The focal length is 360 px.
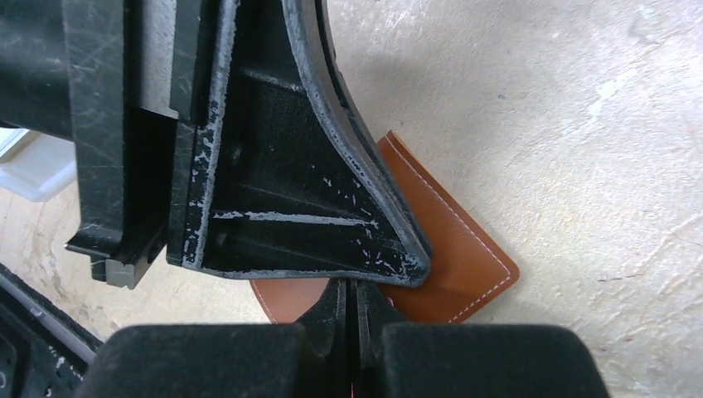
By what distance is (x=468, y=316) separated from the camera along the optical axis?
5.64 inches

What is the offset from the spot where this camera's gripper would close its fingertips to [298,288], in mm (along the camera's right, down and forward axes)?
(-28, 16, 32)

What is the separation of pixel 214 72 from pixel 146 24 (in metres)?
0.014

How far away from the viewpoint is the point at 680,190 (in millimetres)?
122

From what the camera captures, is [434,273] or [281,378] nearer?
[281,378]

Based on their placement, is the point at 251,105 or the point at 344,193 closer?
the point at 251,105

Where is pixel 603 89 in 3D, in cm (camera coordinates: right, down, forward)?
(8.9, -4.2, 13.0)

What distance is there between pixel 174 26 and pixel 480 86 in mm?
117

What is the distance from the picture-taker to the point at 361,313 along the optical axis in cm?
9.3

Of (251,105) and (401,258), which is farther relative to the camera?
(401,258)

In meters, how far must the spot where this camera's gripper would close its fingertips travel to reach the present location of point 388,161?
0.048

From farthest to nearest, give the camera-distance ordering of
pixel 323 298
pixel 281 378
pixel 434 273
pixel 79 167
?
pixel 434 273 > pixel 323 298 > pixel 79 167 > pixel 281 378

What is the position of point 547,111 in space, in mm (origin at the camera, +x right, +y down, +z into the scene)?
(73, -36, 137)

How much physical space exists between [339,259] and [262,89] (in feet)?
0.207

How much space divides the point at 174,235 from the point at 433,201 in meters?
0.098

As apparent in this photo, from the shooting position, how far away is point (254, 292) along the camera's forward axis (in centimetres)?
19.3

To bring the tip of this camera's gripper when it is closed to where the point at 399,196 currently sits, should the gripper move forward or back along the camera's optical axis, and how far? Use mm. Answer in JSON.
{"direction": "back", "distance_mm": 24}

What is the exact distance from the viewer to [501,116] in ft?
0.474

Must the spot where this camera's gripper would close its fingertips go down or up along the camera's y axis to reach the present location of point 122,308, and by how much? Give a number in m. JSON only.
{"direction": "down", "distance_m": 0.047}

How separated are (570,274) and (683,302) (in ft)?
0.114

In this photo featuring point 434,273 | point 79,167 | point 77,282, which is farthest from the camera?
point 77,282

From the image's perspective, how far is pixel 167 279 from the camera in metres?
0.229

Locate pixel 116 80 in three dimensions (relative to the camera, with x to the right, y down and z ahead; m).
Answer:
(-0.047, -0.024, 0.069)

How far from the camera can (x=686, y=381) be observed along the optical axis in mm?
124

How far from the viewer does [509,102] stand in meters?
0.143

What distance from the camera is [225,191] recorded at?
0.099 meters

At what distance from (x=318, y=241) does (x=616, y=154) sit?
11.1 centimetres
